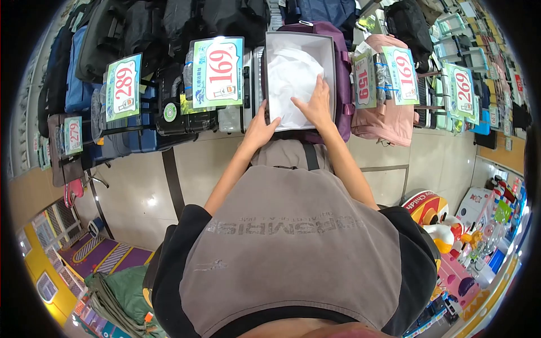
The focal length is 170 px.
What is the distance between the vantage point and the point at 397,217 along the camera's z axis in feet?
0.86

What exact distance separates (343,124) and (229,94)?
15.55 inches

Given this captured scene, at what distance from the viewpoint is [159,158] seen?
5.019ft

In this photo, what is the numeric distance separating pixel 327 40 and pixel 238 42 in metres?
0.29

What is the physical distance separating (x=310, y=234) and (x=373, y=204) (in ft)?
0.82

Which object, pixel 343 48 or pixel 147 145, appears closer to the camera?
pixel 343 48

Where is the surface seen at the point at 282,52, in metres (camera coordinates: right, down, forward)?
(0.031, -0.364, 0.461)

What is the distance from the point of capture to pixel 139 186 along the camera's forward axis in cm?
172.2

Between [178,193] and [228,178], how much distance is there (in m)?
1.51

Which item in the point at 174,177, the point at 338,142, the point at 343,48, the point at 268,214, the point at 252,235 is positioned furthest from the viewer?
the point at 174,177

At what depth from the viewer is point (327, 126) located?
0.43 m

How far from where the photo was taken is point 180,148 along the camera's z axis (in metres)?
1.50

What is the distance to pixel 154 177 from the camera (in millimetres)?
1610

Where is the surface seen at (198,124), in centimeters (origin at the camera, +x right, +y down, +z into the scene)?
(-34.6, -20.1, 73.6)

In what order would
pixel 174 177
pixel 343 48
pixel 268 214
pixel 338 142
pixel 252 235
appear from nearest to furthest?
pixel 252 235 → pixel 268 214 → pixel 338 142 → pixel 343 48 → pixel 174 177

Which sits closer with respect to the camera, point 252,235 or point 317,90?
point 252,235

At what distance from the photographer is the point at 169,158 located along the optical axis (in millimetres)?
1535

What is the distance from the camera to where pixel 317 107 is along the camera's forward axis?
0.44 metres

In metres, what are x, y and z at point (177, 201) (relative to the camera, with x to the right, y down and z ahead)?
(-1.039, 0.368, 1.669)

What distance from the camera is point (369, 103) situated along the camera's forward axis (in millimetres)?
488

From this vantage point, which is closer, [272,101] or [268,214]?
[268,214]

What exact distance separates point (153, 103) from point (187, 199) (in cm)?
116.5

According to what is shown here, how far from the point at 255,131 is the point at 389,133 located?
49.9 centimetres
